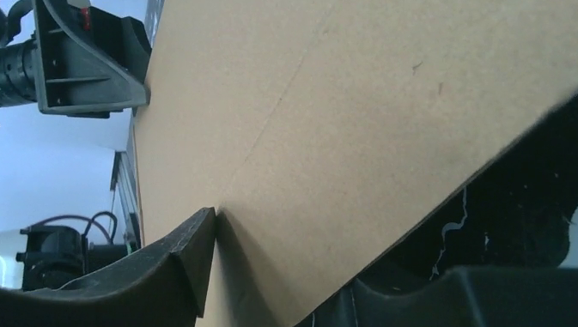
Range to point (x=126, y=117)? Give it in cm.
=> 74.8
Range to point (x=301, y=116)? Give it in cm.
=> 10.6
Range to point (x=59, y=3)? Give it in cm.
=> 28.4
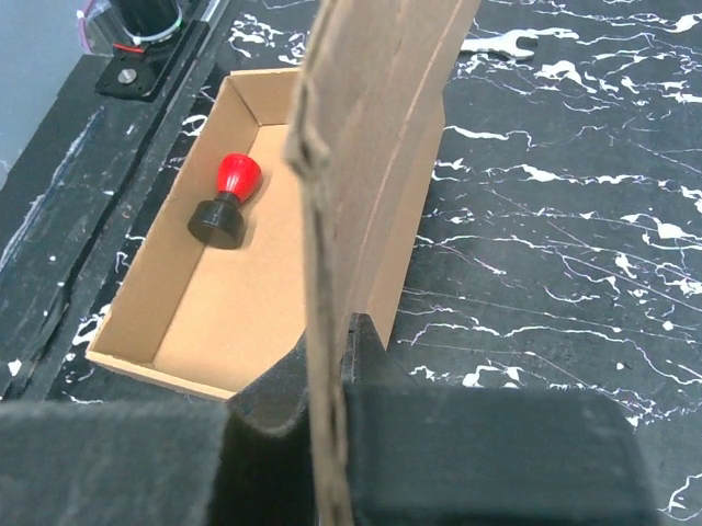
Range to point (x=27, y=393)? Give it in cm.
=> 37.8
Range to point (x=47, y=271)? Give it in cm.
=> 42.7
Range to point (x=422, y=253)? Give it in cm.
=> 38.3
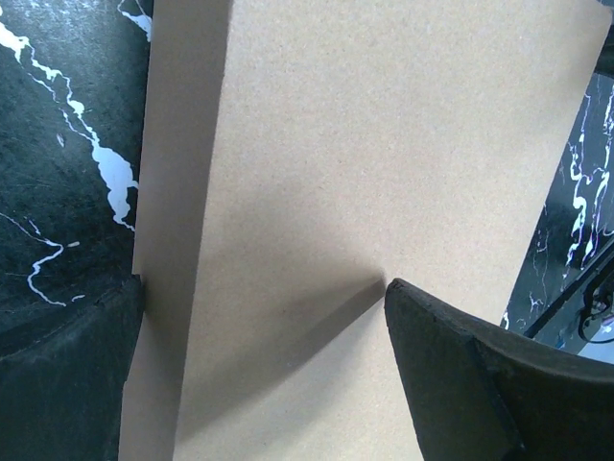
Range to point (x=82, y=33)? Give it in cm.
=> 12.3
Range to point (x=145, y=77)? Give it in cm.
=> 13.8
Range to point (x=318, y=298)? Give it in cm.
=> 13.4
